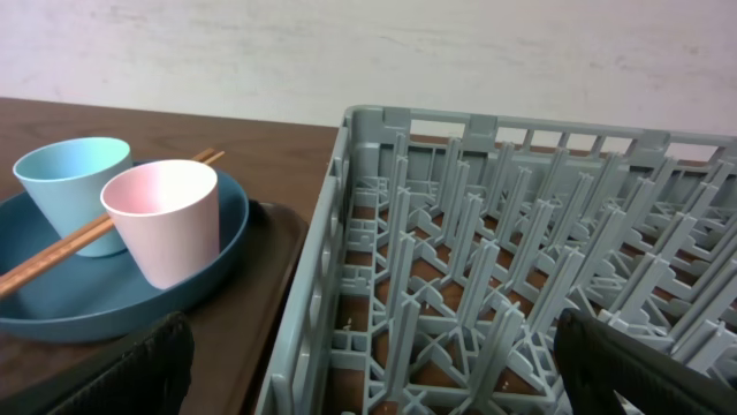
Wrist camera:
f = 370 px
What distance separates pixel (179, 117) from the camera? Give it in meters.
0.599 meters

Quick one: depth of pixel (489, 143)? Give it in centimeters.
39.9 centimeters

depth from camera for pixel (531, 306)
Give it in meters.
0.305 meters

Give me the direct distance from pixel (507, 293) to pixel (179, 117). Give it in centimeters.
55.1 centimeters

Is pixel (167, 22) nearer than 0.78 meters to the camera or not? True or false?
true

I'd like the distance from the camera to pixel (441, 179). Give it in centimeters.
41.0 centimeters

